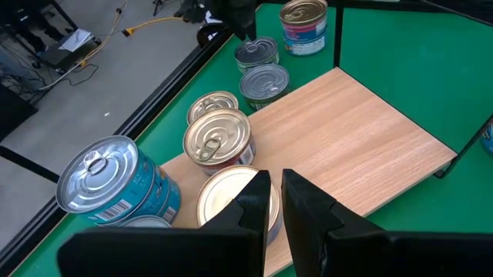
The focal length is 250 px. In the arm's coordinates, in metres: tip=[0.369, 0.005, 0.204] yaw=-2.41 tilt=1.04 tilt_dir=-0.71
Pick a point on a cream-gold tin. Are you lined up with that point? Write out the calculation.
Cream-gold tin: pixel (219, 188)
Where the gripper would land, going straight down: below the image
Error right in the image ≈ -0.069 m
Error up in the image ≈ 0.069 m
Image right, in the arm's axes = (cos(yaw), sin(yaw)) = (cos(-2.41), sin(-2.41)) = (-0.744, -0.668)
Image up, in the arm's axes = (-sin(yaw), cos(yaw)) = (0.668, -0.744)
Move = error right * image right + error up * image up = -0.069 * (-0.744, -0.668) + 0.069 * (0.668, -0.744) = (0.097, -0.005) m
Target = tip + move = (0.369, 0.005) + (0.097, -0.005) = (0.466, 0.000) m
Length of the move = sqrt(0.097^2 + (-0.005)^2) = 0.097 m
Lined up (within 0.02 m)? 0.097 >= 0.02, so no
